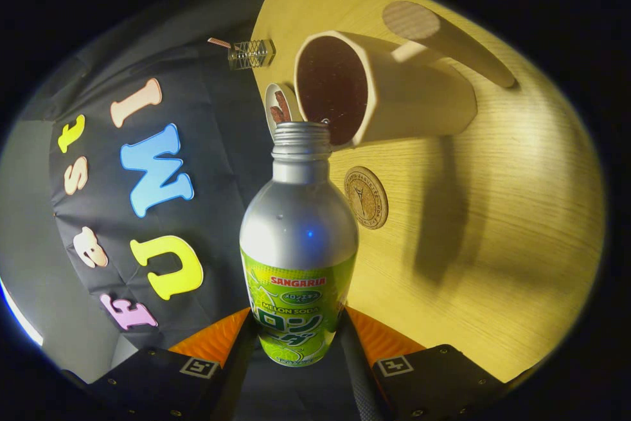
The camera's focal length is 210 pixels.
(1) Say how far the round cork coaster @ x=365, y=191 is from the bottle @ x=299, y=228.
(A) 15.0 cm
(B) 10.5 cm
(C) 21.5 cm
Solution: (C)
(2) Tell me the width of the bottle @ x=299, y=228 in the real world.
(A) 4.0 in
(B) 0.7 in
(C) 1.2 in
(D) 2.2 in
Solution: (D)
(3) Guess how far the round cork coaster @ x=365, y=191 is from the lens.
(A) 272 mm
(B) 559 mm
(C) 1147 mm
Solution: (A)
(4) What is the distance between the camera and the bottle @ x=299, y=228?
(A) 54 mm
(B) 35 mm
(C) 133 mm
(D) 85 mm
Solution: (D)
